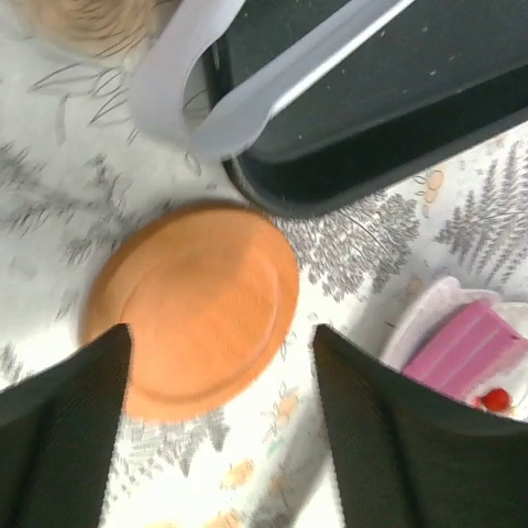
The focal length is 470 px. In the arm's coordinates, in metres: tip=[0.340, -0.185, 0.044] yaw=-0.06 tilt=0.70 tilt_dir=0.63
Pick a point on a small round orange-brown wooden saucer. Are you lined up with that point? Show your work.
Small round orange-brown wooden saucer: pixel (197, 281)
Spot straight below the gripper: (184, 294)
Offset right in the image ≈ 0.005 m
Offset up in the image ≈ 0.004 m
Image right, in the arm's axes = (cos(yaw), sin(yaw)) = (cos(-0.06), sin(-0.06)) = (0.998, -0.060)
Image up, in the arm's axes = (-sin(yaw), cos(yaw)) = (0.060, 0.998)
Move = offset right × image right + offset up × image up = 0.005 × (0.998, -0.060) + 0.004 × (0.060, 0.998) = (0.005, 0.004) m
Goal = tip + move = (0.340, -0.185) + (0.005, 0.004) = (0.345, -0.181) m
Length of the move = √(0.005² + 0.004²) = 0.006 m
Lined up (within 0.02 m)? 0.006 < 0.02, so yes
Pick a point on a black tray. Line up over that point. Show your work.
Black tray: pixel (475, 63)
Spot straight below the gripper: (184, 294)
Offset right in the image ≈ 0.150 m
Offset up in the image ≈ 0.074 m
Image right, in the arm's axes = (cos(yaw), sin(yaw)) = (cos(-0.06), sin(-0.06)) = (0.998, -0.060)
Image up, in the arm's axes = (-sin(yaw), cos(yaw)) = (0.060, 0.998)
Move = offset right × image right + offset up × image up = 0.150 × (0.998, -0.060) + 0.074 × (0.060, 0.998) = (0.154, 0.065) m
Goal = tip + move = (0.340, -0.185) + (0.154, 0.065) = (0.494, -0.120) m
Length of the move = √(0.154² + 0.065²) = 0.167 m
Lined up before moving (within 0.02 m)? 0.167 ≥ 0.02, so no
